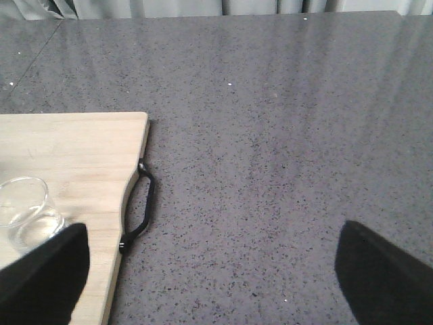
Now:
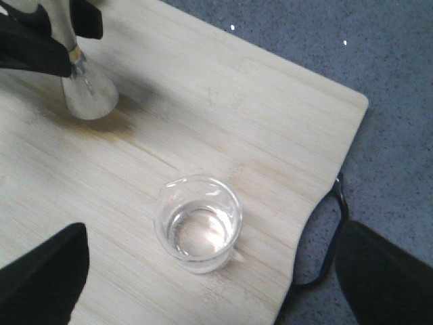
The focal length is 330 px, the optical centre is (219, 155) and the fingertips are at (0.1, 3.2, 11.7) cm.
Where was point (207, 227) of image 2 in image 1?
[45, 226]
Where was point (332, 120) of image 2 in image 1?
[125, 132]
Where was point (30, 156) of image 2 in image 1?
out of view
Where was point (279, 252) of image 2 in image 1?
[108, 218]
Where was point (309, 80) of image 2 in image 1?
[103, 117]
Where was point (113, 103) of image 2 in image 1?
out of view
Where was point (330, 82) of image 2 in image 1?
[118, 113]
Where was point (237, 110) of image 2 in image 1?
[55, 153]
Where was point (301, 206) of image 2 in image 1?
[117, 186]
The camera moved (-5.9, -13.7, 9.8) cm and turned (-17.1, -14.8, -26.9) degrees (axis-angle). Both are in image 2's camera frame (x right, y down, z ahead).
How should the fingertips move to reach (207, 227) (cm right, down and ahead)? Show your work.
In image 1: (45, 226)
Lens distortion: small
Without the rotation = (45, 226) rotated by (17.1, 14.8, 26.9) degrees = (149, 67)
Parallax in y = 67 − 227 = -160 px
Pixels from centre = 67 − 155 = -88 px
Depth = (focal length × move down − pixels from centre × move ahead) ÷ parallax = (330 × (-13.7) − (-88) × 9.8) ÷ (-160) = (-4521 − (-862.4)) ÷ (-160) = -3658.6 ÷ (-160) = 22.9 cm
Right of the camera = (x − centre x) × depth ÷ focal length = (207 − 219) × 22.9 ÷ 330 = -0.8 cm
Down from the camera = (y − centre y) × depth ÷ focal length = (227 − 155) × 22.9 ÷ 330 = 5.0 cm
From the fingertips = (right, down, depth) − fingertips = (-0.8, 5.0, 22.9) − (0.1, 3.2, 11.7) = (-0.9, 1.8, 11.2) cm
Would the fingertips close on that exact spot? no
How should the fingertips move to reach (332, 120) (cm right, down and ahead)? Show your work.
In image 1: (125, 132)
Lens distortion: small
Without the rotation = (125, 132) rotated by (17.1, 14.8, 26.9) degrees = (251, 10)
Parallax in y = 10 − 120 = -110 px
Pixels from centre = 10 − 155 = -145 px
Depth = (focal length × move down − pixels from centre × move ahead) ÷ parallax = (330 × (-13.7) − (-145) × 9.8) ÷ (-110) = (-4521 − (-1421)) ÷ (-110) = -3100 ÷ (-110) = 28.2 cm
Right of the camera = (x − centre x) × depth ÷ focal length = (332 − 219) × 28.2 ÷ 330 = 9.7 cm
Down from the camera = (y − centre y) × depth ÷ focal length = (120 − 155) × 28.2 ÷ 330 = -3.0 cm
From the fingertips = (right, down, depth) − fingertips = (9.7, -3.0, 28.2) − (0.1, 3.2, 11.7) = (9.6, -6.2, 16.5) cm
Would the fingertips close on that exact spot? no
